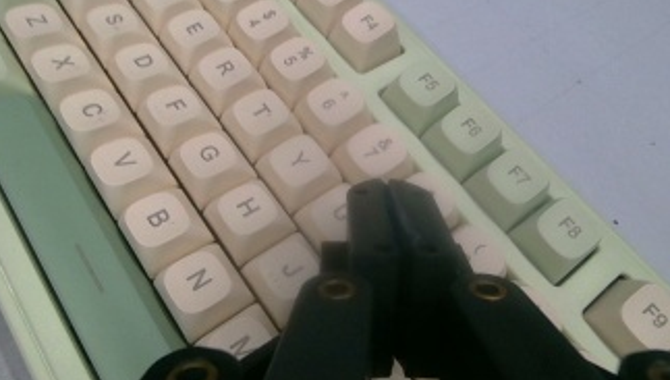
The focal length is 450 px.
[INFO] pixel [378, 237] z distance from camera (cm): 8.3
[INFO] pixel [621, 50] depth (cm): 22.1
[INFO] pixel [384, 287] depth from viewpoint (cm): 7.9
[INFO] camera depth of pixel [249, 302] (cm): 10.4
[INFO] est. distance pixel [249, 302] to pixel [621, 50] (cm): 22.1
